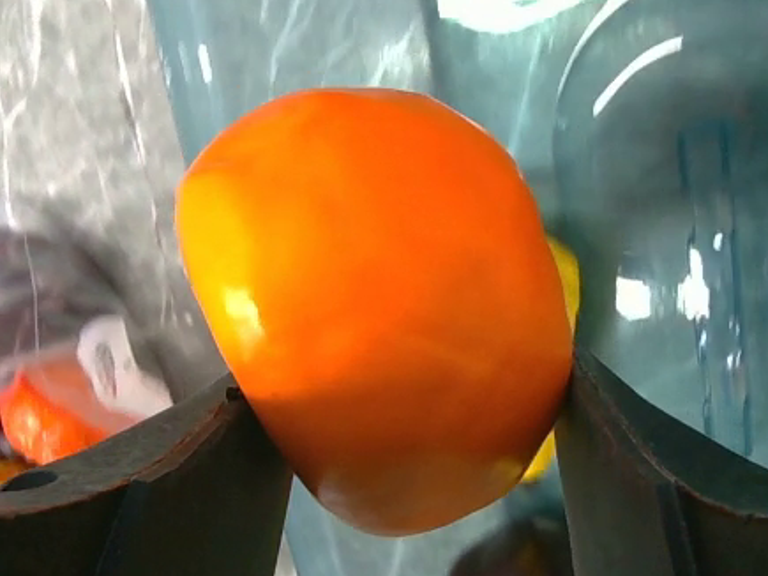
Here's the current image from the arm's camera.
With the gripper opened to 0.024 m, will the orange @ [373, 272] fit between the fingers? Answer: No
How far does the camera sit from the orange @ [373, 272], in metres? Number only. Answer: 0.097
